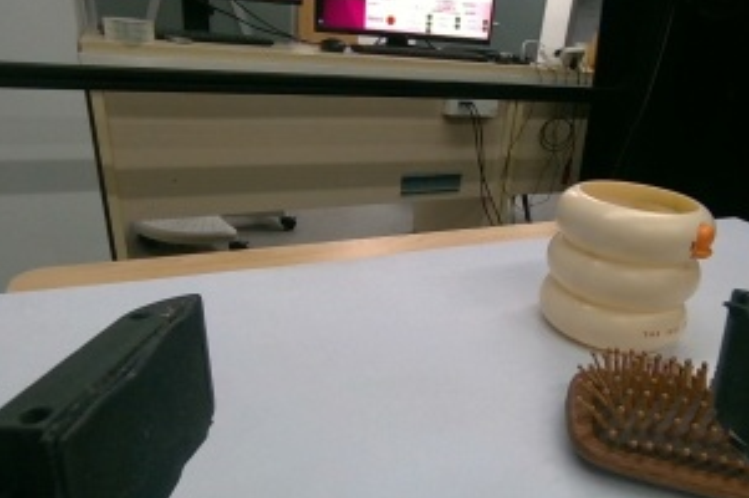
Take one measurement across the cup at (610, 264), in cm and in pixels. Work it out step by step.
True size: about 9.6 cm
Opposite edges: (549, 254), (699, 280)
Size in the image = sqrt((699 - 549)^2 + (280 - 254)^2) = 152 px
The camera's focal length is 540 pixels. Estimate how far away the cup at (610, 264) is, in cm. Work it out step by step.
Distance = focal length * true size / size in the image = 540 * 9.6 / 152 = 34.1 cm
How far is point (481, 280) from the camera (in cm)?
46.6
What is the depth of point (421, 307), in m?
0.41
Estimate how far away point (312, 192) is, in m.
1.56
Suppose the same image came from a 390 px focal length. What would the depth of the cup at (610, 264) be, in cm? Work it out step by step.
Distance = focal length * true size / size in the image = 390 * 9.6 / 152 = 24.6 cm
